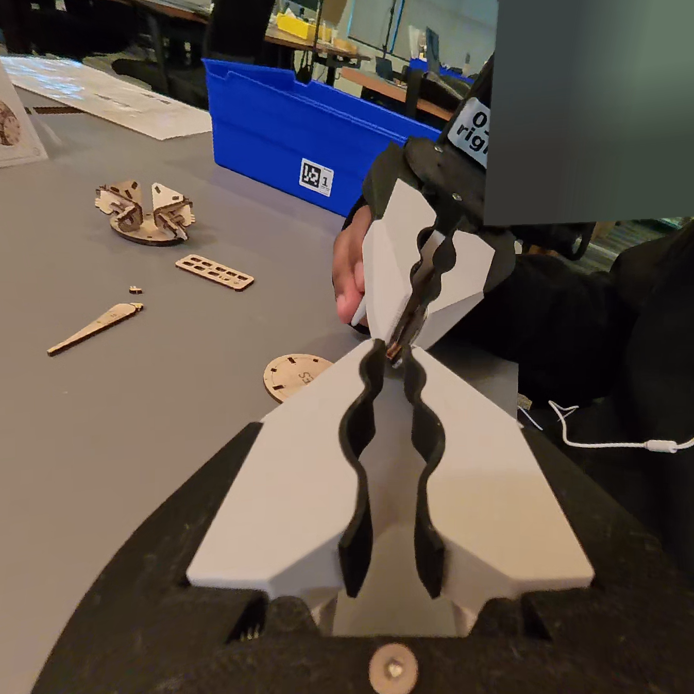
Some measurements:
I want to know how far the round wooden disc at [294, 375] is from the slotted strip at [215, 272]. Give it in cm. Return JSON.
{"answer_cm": 12.8}
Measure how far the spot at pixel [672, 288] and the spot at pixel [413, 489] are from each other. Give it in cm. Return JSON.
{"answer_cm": 22.6}
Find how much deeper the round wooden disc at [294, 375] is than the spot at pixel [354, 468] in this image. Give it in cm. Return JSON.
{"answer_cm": 18.3}
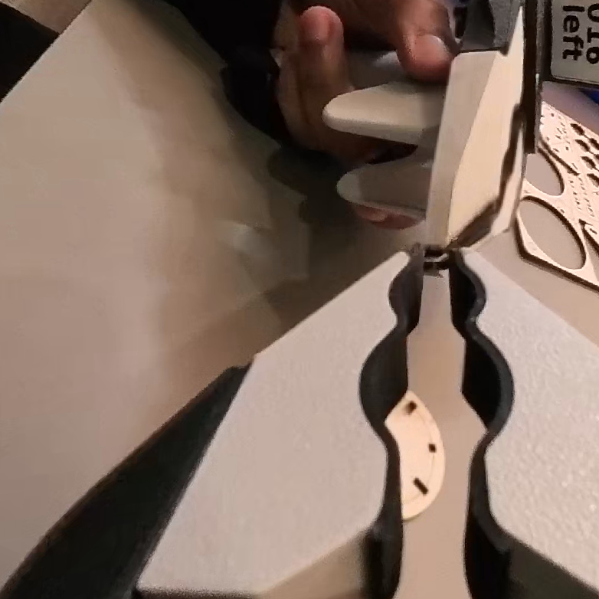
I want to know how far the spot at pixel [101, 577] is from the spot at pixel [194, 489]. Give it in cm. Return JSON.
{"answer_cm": 1.3}
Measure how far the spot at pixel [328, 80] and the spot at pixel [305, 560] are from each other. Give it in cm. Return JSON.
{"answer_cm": 19.2}
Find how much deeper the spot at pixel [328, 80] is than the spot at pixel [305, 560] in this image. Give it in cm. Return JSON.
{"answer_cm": 15.9}
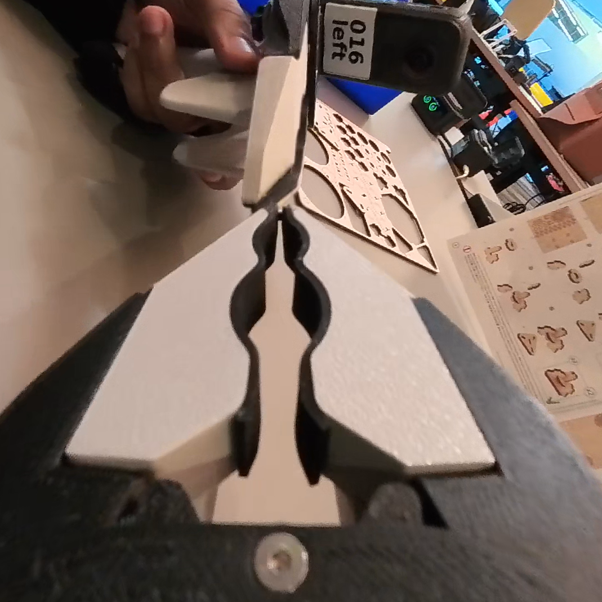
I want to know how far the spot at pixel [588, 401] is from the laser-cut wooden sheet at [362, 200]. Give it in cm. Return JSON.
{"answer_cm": 24.2}
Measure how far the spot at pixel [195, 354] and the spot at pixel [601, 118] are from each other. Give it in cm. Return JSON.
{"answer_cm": 258.3}
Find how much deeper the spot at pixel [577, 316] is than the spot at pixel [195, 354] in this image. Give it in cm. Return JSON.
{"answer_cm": 32.0}
